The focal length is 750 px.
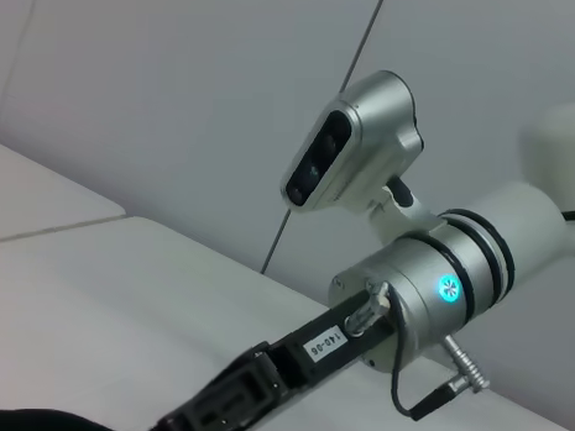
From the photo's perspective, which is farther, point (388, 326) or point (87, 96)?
point (87, 96)

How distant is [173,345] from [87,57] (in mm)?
461

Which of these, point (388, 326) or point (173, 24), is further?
point (173, 24)

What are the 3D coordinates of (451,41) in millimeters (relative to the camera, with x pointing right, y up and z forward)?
(174, 184, 806)

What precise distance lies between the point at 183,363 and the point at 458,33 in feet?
1.54

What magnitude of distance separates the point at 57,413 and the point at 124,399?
0.07 m

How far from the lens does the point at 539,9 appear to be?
2.568 feet

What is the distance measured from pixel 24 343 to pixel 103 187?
0.45m

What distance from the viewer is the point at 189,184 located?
89.2cm

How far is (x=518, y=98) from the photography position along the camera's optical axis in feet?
2.62

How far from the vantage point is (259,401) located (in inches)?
13.83

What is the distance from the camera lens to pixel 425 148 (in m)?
0.82

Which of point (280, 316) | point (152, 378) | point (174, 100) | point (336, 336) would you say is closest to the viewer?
point (336, 336)

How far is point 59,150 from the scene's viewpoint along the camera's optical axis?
0.92 meters

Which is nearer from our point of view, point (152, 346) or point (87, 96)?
point (152, 346)

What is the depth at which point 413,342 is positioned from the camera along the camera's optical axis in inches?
15.45

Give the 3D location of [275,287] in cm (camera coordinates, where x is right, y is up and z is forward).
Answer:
(-1.4, -7.9, 82.8)

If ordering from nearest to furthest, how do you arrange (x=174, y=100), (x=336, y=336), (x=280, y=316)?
(x=336, y=336) → (x=280, y=316) → (x=174, y=100)

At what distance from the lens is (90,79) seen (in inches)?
35.66

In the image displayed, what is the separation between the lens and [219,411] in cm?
34.5

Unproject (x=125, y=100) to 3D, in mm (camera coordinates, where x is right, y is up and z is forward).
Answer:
(-192, 137, 899)

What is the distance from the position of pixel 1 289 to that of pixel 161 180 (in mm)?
368

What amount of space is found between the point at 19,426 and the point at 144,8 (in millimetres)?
611
